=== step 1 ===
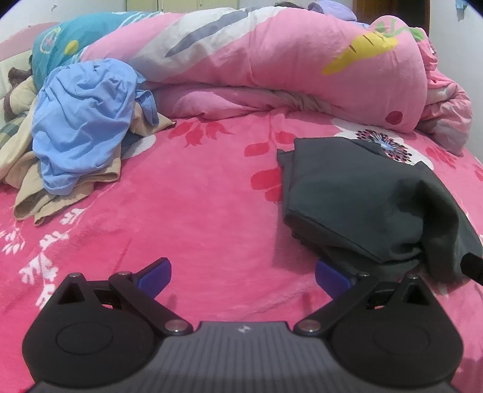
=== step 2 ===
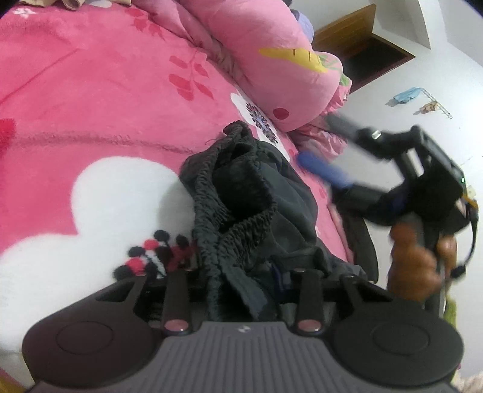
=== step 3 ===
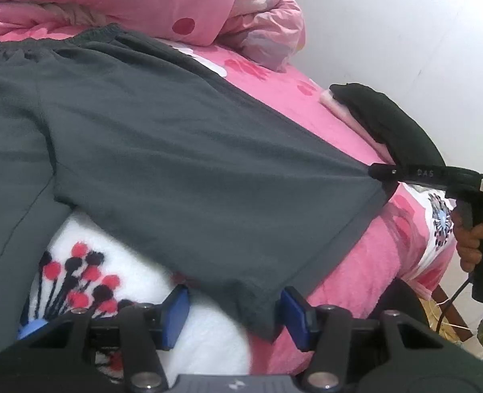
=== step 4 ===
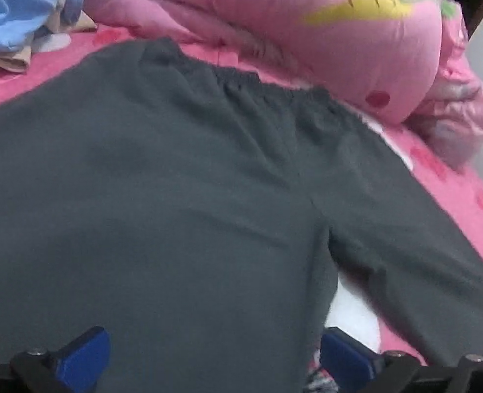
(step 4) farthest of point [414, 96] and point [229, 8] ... Point [414, 96].
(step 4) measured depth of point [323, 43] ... 56.7 centimeters.
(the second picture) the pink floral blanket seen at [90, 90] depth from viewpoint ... 14.7 centimeters.
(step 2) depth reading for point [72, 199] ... 10.2 centimeters.
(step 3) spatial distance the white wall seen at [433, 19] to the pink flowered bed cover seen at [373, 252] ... 141.0 centimeters.
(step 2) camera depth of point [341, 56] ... 184.1 centimeters.
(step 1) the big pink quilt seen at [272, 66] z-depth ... 38.6 centimeters.
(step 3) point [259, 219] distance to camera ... 21.8 centimeters.
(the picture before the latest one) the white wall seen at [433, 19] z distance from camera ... 101.9 centimeters.
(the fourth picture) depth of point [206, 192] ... 27.8 centimeters.
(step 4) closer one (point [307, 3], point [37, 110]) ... Point [37, 110].
